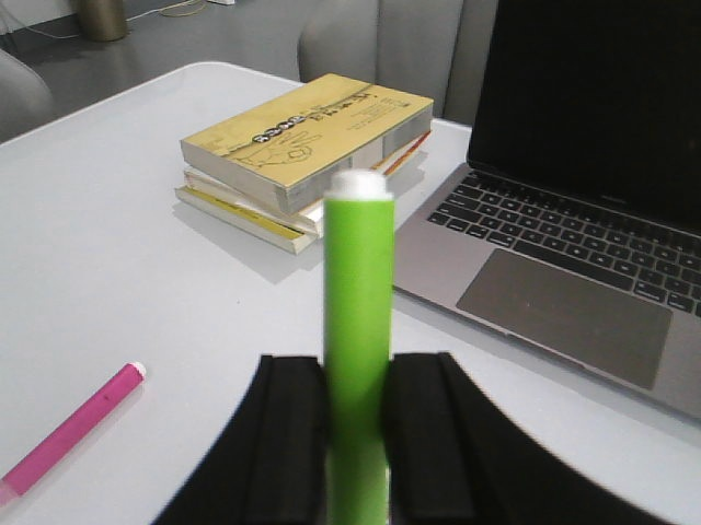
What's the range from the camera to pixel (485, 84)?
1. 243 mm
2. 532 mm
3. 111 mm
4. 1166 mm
2
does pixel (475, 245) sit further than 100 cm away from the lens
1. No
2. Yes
1
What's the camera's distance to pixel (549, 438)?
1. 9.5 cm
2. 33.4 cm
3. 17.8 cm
2
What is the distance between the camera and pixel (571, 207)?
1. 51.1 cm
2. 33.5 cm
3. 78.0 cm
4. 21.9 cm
1
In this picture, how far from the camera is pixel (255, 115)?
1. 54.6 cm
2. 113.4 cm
1
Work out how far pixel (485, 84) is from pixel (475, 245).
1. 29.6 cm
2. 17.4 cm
2
